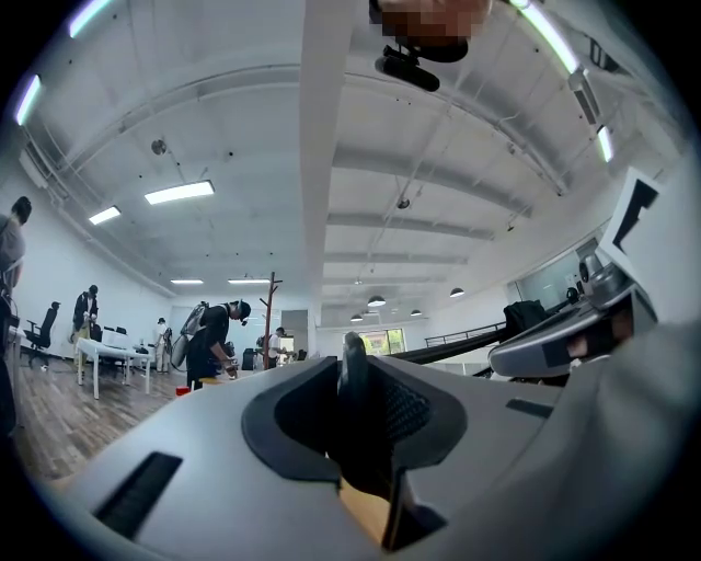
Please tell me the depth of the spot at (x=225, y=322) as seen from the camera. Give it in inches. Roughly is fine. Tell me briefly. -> The spot at (x=225, y=322) sits 61 in from the camera.
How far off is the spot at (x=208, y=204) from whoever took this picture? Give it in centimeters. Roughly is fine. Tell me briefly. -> Seen from the camera, the spot at (x=208, y=204) lies at a depth of 269 cm.
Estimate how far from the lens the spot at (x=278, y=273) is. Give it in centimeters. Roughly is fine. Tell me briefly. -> The depth of the spot at (x=278, y=273) is 571 cm.
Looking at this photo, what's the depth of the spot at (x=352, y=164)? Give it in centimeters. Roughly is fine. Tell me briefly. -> Relative to the camera, the spot at (x=352, y=164) sits at a depth of 231 cm.
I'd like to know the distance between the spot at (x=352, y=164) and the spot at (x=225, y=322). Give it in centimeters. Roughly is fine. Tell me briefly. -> The Euclidean distance from the spot at (x=352, y=164) to the spot at (x=225, y=322) measures 279 cm.
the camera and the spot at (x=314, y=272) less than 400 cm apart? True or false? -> True.
